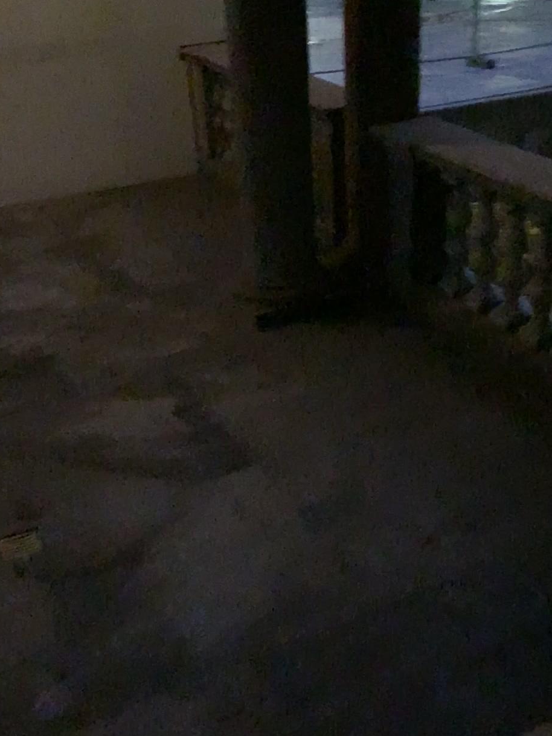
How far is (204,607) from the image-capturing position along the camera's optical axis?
3.33 meters

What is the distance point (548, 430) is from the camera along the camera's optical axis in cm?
411

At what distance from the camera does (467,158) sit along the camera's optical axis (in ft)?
14.7

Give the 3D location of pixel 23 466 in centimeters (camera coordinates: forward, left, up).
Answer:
(416, 107, -42)

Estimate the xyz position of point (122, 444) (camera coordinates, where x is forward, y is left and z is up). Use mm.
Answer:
(4283, 671, -333)

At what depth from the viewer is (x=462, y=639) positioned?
312 centimetres

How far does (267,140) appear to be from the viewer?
486cm

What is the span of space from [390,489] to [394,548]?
363mm

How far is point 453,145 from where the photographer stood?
4.60 m

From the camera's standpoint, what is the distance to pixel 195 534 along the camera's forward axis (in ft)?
12.1

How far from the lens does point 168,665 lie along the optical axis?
3.09 m

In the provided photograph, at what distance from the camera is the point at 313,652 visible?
10.2 ft

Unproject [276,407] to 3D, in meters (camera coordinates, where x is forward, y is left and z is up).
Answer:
(4.46, -0.01, -0.18)
